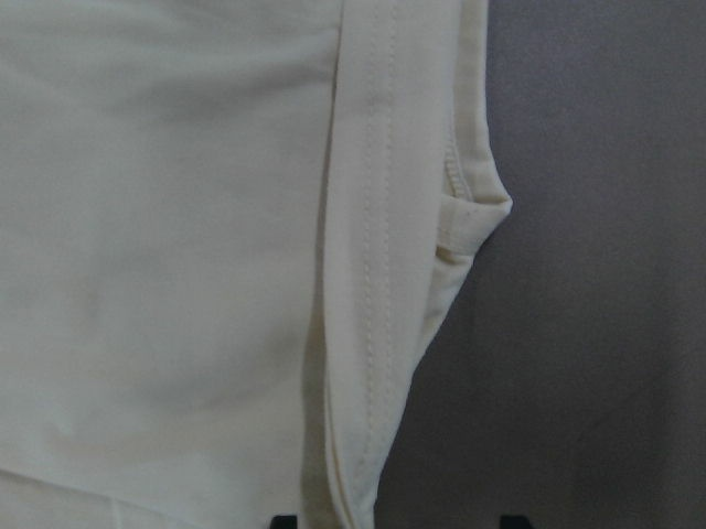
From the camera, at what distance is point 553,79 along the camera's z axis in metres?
0.181

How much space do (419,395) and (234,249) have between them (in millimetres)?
79

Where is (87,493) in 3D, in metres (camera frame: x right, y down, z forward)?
(-0.086, 0.075, 0.164)

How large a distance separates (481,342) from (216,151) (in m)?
0.111

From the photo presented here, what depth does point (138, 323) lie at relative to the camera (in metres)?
0.168

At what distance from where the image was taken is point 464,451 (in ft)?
0.555

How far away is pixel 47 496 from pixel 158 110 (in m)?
0.132

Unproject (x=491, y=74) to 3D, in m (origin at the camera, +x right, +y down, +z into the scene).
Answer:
(0.049, -0.067, 0.181)

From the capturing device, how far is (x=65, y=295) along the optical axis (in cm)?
16.8

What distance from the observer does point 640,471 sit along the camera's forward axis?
167 millimetres

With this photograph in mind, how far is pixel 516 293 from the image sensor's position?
6.84 inches

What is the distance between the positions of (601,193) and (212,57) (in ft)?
0.470

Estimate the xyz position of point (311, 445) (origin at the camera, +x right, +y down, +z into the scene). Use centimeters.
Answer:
(-1.4, 6.0, 16.7)

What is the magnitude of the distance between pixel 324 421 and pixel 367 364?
0.078 ft

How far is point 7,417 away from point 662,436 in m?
0.214

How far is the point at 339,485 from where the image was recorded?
162mm

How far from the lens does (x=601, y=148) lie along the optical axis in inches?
7.00

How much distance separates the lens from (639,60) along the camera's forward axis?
18.0cm
